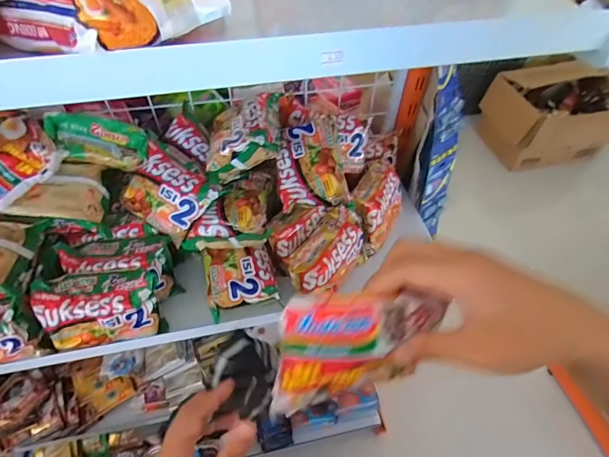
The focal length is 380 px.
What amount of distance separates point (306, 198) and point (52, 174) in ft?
1.121

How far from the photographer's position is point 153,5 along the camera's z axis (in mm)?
245

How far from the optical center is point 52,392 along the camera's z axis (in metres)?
0.807

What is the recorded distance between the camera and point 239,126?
54.4 centimetres

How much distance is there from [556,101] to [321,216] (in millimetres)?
2164

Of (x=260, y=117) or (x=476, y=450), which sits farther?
(x=476, y=450)

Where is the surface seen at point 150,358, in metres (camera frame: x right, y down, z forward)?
(-0.341, 0.287, 0.839)

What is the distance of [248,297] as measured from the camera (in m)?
0.536

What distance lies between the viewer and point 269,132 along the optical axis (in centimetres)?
53.4

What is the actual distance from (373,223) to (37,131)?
0.490 meters

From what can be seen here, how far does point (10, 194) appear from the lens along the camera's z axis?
0.481 m

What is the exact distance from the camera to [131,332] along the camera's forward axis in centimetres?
51.8

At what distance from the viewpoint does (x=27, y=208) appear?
0.496 meters

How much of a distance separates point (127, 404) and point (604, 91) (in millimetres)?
2441

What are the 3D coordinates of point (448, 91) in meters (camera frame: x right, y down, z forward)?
(0.239, -0.227, 0.630)

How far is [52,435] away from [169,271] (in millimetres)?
559

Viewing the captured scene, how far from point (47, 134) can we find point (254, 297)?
0.354 metres

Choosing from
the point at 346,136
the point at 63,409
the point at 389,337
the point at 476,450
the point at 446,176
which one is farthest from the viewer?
the point at 476,450

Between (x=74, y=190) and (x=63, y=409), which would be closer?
(x=74, y=190)

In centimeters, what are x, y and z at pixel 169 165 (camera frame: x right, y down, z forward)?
(-19.6, -9.2, 55.2)

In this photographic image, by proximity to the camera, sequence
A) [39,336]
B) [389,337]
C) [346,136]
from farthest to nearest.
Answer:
[346,136] → [39,336] → [389,337]

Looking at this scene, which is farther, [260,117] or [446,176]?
[446,176]

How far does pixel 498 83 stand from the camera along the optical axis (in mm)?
2003
